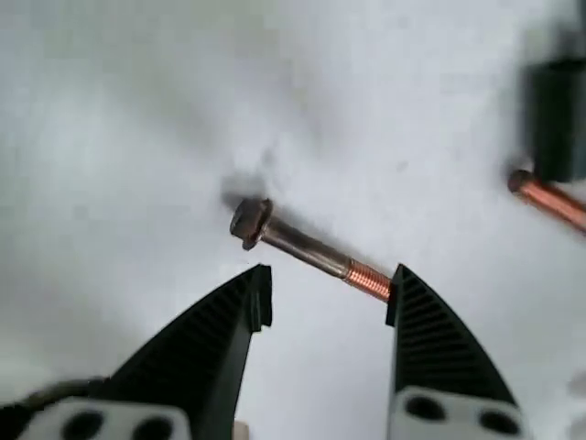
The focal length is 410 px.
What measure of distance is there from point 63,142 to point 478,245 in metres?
0.160

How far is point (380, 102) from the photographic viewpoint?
0.140 m

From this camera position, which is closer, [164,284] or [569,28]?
[569,28]

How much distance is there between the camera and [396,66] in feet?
0.441

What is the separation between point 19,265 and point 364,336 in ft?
0.496

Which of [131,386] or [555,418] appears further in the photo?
[555,418]

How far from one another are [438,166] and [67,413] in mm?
131

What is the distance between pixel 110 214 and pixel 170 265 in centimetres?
3.1

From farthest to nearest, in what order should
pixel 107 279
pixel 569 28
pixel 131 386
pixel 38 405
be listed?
pixel 38 405
pixel 107 279
pixel 569 28
pixel 131 386

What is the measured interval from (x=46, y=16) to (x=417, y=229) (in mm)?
147

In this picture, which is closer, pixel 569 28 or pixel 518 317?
pixel 569 28

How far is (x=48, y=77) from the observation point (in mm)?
139

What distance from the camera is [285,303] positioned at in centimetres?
17.9

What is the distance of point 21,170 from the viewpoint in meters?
0.154

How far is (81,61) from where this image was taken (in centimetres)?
13.6

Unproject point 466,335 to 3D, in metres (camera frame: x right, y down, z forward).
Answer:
(0.040, 0.026, 0.096)

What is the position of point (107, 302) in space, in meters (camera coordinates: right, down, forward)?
(-0.081, 0.035, 0.182)

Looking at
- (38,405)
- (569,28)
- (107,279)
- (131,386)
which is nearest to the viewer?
(131,386)

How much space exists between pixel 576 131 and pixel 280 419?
182 mm

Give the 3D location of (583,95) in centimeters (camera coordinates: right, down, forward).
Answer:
(8.4, -3.6, 12.0)

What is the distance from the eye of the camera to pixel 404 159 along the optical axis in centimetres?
14.8

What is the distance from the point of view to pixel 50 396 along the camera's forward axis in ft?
0.688

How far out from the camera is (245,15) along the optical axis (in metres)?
0.129
